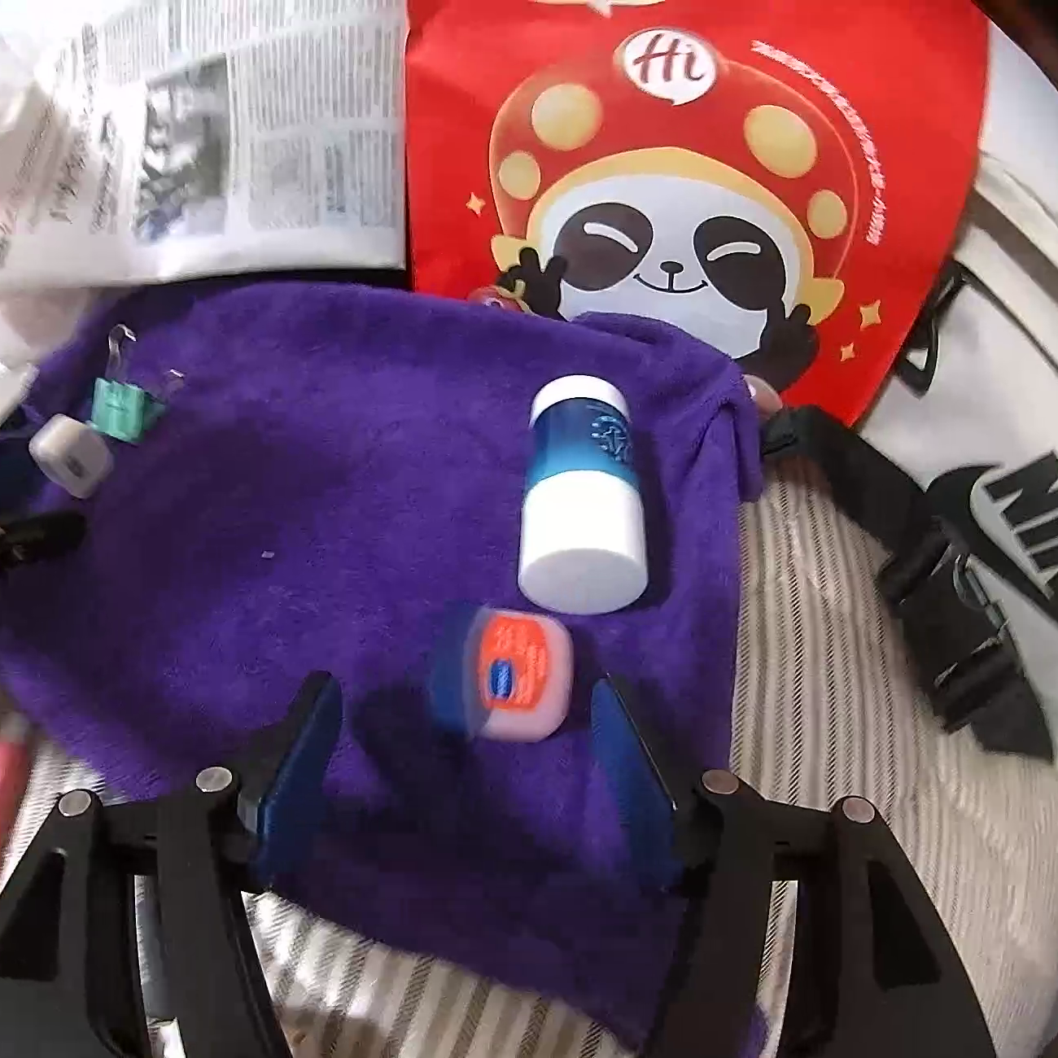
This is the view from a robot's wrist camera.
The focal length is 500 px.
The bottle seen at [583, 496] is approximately 3.4 centimetres in width.
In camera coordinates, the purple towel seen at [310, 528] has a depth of 16.7 centimetres.
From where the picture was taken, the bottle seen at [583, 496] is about 13.3 centimetres away.
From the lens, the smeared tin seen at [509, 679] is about 11.8 centimetres away.
